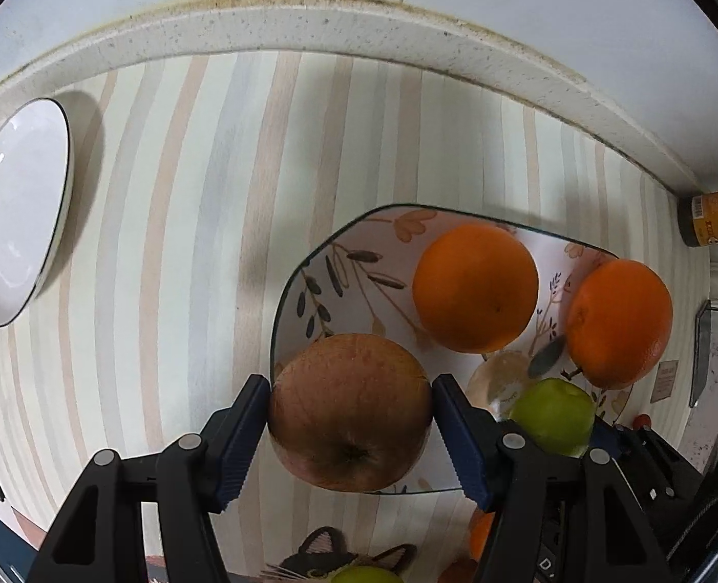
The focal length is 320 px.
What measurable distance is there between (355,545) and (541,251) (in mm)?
244

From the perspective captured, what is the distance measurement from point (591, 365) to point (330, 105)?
221 millimetres

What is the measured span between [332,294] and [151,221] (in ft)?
0.389

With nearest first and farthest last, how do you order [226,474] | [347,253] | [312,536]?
[226,474] < [347,253] < [312,536]

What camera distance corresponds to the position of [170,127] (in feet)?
0.503

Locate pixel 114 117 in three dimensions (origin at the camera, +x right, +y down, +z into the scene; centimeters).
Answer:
(-17.0, -12.4, 14.5)

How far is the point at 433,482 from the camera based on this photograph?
0.158 m

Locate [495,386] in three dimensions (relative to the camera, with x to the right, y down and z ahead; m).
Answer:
(0.088, 0.060, 0.181)

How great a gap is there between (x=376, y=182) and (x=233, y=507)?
0.232 metres

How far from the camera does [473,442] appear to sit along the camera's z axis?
0.236 ft

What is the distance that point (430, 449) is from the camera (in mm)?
171

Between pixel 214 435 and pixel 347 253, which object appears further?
pixel 347 253

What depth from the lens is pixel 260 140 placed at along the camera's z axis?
0.163 metres

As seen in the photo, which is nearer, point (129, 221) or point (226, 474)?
point (226, 474)

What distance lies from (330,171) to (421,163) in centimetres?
5.5

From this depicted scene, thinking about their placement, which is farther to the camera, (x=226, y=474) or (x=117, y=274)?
(x=117, y=274)

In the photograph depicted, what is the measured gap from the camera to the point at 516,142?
187 millimetres

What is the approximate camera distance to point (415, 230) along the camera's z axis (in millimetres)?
157

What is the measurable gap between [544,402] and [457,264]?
0.319 ft

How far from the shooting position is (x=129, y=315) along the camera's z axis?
0.505ft

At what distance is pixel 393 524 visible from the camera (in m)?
0.183

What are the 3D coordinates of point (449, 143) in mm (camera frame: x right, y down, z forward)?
(58, -94, 179)

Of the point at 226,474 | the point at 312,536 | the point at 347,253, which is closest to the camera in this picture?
the point at 226,474
